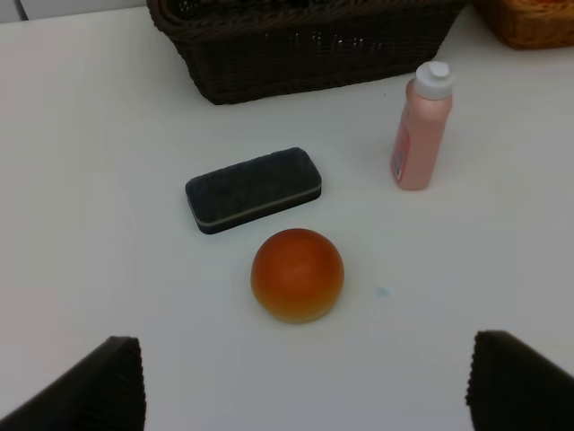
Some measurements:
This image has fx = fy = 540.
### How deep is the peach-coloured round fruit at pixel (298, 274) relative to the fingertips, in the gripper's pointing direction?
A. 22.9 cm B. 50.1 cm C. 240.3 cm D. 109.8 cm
A

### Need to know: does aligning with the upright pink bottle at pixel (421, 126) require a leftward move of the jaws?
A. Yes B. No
B

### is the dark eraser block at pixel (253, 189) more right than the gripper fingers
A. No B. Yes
A

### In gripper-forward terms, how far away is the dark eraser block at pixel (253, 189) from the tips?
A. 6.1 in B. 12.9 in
B

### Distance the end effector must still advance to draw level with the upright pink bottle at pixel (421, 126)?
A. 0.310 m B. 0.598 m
A

